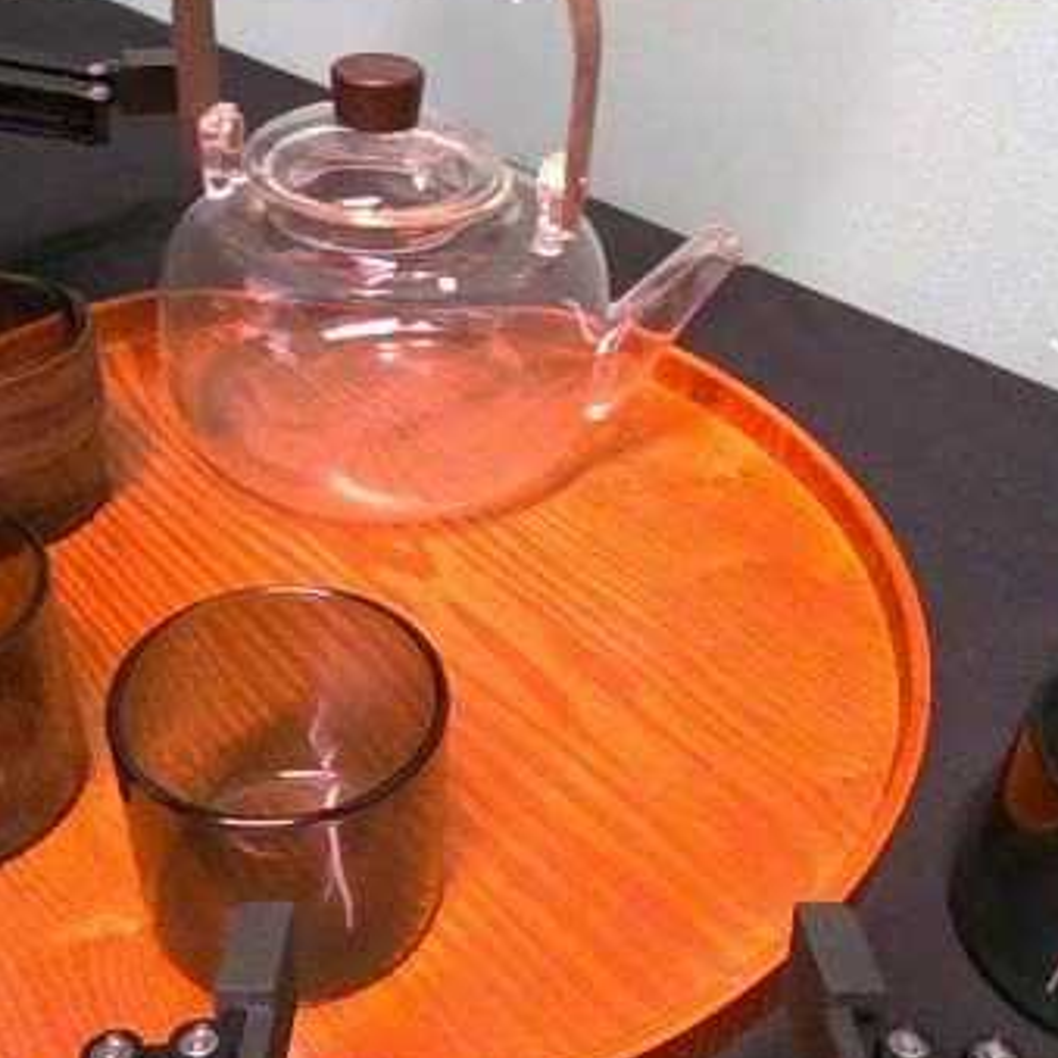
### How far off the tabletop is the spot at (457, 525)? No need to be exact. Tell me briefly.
Its height is 0.00 m.

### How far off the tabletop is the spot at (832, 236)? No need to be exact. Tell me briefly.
It's 0.02 m up.

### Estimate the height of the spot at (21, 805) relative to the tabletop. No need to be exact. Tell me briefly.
Its height is 0.02 m.

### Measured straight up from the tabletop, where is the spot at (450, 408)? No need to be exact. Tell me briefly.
Its height is 0.05 m.

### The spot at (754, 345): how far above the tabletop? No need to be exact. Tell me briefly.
Its height is 0.00 m.

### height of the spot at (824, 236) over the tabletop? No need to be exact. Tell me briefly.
Its height is 0.02 m.

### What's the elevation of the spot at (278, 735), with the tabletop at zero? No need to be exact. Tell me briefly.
Its height is 0.02 m.

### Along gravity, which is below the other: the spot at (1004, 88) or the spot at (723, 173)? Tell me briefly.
The spot at (723, 173) is lower.

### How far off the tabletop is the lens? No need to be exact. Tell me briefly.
It's 0.23 m up.

